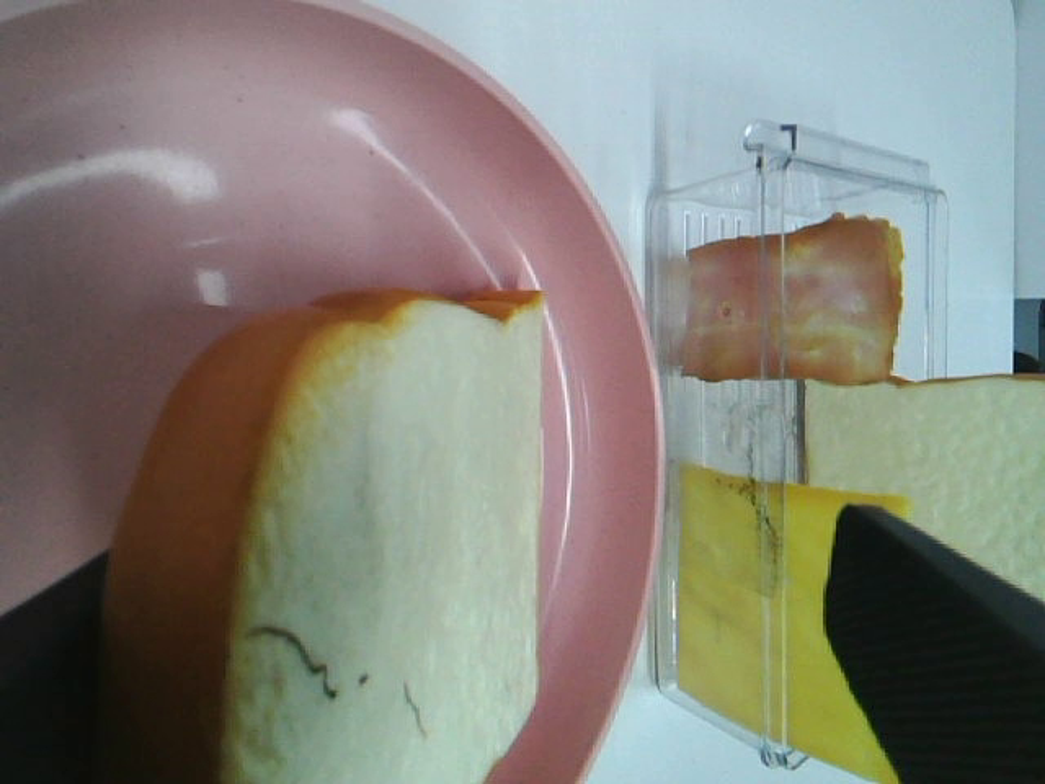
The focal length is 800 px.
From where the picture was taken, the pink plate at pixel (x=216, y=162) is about 0.160 metres away.
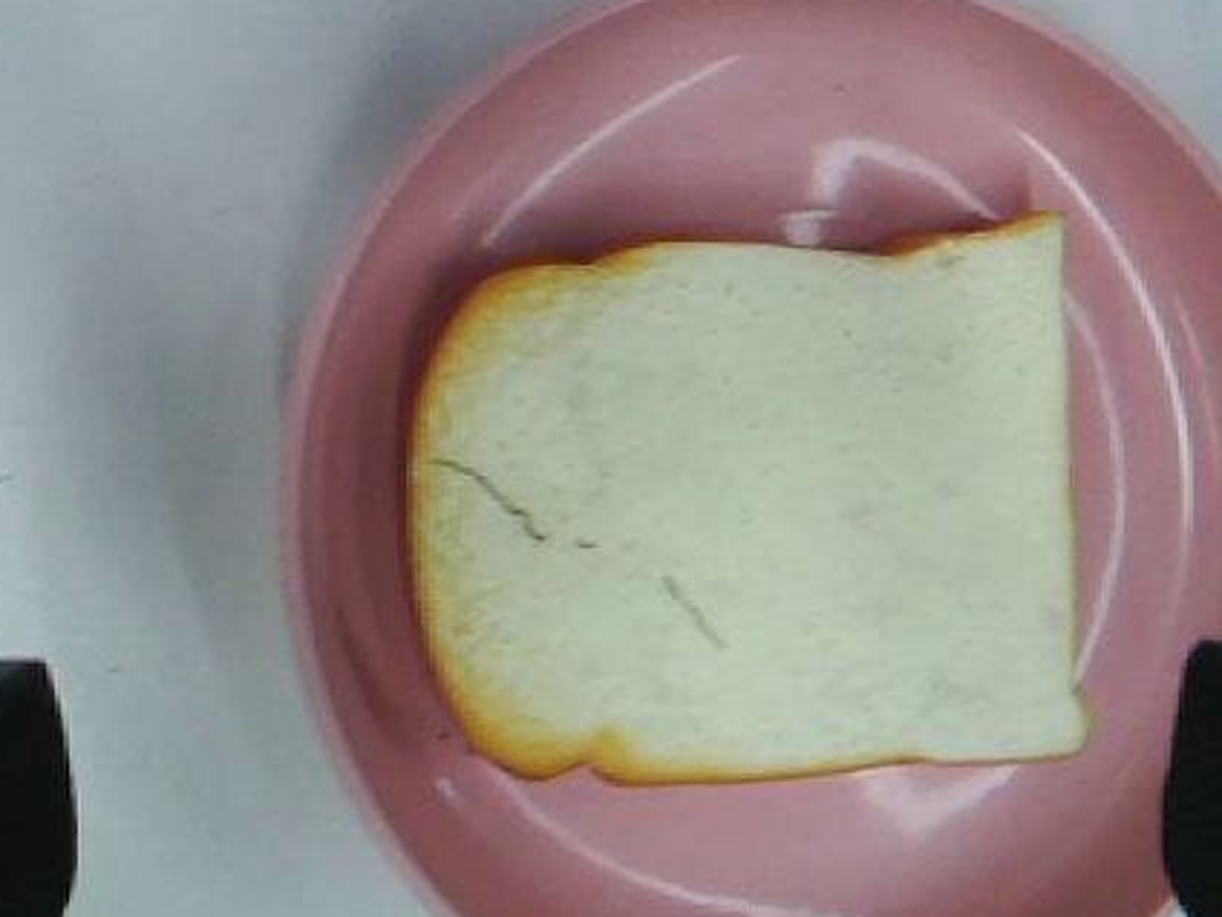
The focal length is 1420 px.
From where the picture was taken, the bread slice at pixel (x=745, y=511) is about 0.263 metres away.
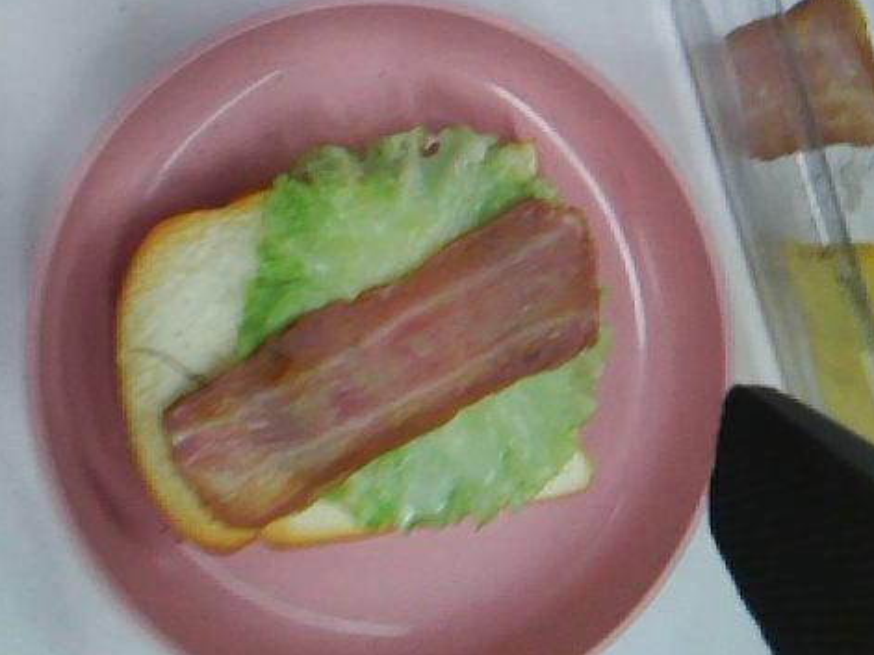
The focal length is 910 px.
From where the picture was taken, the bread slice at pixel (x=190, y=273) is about 0.246 metres away.
